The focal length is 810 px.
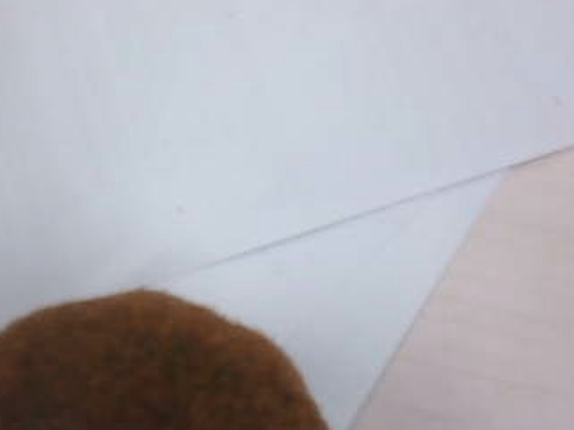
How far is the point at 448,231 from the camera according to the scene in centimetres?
16.3

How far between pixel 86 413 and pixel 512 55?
12.9 centimetres

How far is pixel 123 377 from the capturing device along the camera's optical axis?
0.291 ft

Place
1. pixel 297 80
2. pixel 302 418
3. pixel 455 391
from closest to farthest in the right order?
1. pixel 302 418
2. pixel 455 391
3. pixel 297 80

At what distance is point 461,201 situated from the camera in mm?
166

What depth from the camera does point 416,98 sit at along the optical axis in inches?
6.84

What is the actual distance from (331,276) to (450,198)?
0.097 ft

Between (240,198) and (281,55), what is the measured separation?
0.113ft

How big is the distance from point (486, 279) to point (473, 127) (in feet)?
0.108

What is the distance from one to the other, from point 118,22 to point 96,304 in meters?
0.095

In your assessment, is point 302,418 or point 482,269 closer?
point 302,418

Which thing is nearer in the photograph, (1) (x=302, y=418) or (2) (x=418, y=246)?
(1) (x=302, y=418)

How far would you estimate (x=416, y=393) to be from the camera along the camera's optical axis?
0.152 metres

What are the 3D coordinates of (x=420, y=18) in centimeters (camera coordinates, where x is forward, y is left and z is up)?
(18.1, -2.9, 4.3)

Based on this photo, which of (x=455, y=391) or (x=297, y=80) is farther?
(x=297, y=80)

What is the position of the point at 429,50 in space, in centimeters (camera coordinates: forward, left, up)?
(17.8, -3.0, 3.6)

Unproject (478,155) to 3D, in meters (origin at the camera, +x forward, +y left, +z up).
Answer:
(0.170, -0.039, 0.012)

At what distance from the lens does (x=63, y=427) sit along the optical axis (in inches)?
3.30

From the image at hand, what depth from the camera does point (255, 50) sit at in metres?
0.175

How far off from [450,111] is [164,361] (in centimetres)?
10.3

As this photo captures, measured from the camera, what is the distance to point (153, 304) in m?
0.099

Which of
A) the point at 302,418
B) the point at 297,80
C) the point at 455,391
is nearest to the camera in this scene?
the point at 302,418

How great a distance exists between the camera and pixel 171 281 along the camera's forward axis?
0.511 ft
